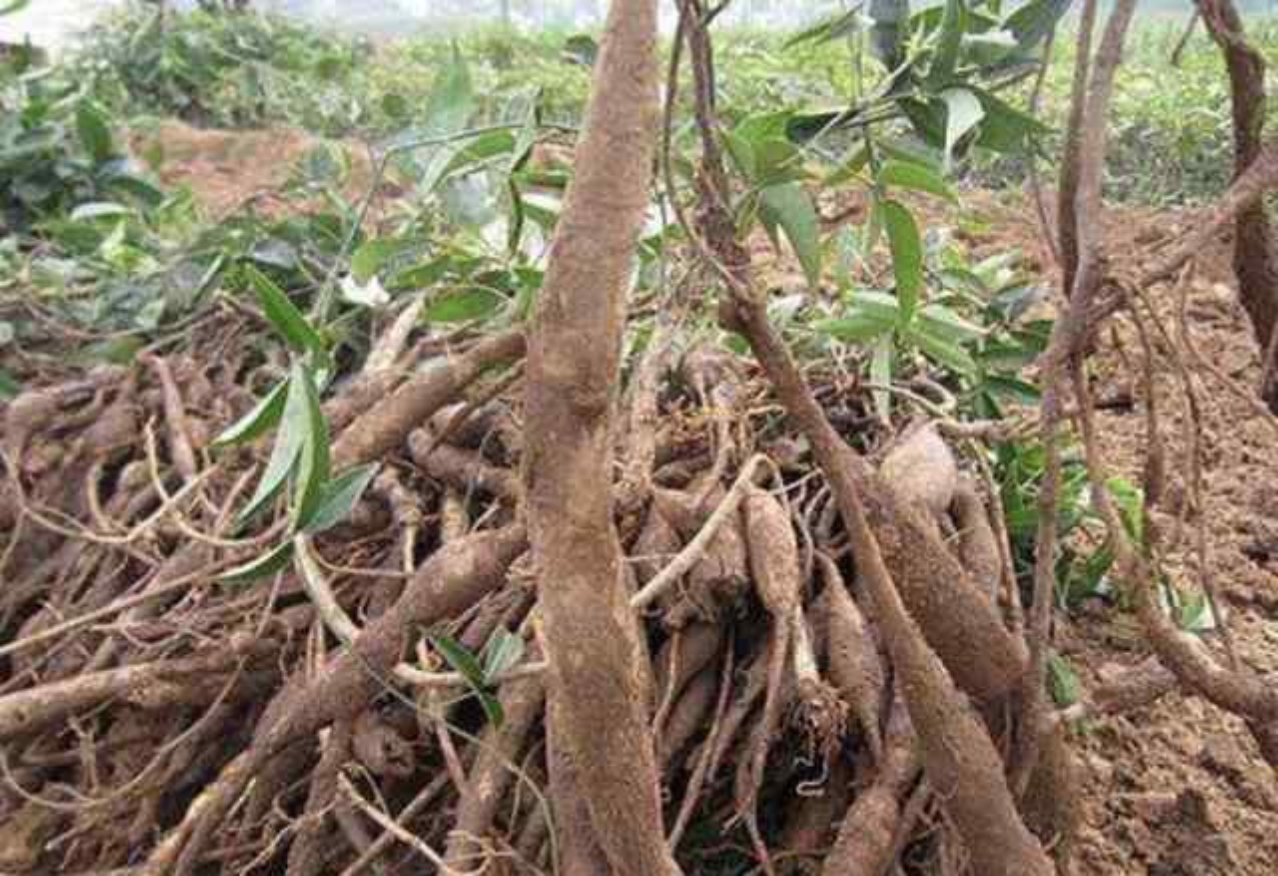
Q1. To grasp the small green plant seen at x=294, y=441, what opening width is needed?
[A] 59.7 cm
[B] 32.9 cm
[C] 10.0 cm
[D] 18.1 cm
A1. [C]

Q2. More than 2 cm wide: is that true of the green foliage seen at x=484, y=667?
[A] Yes
[B] No
A2. [A]

Q3. Could you estimate how far the green foliage seen at x=484, y=667 is from the camera?
[A] 111.7 cm
[B] 68.5 cm
[C] 297.4 cm
[D] 182.3 cm
A3. [A]

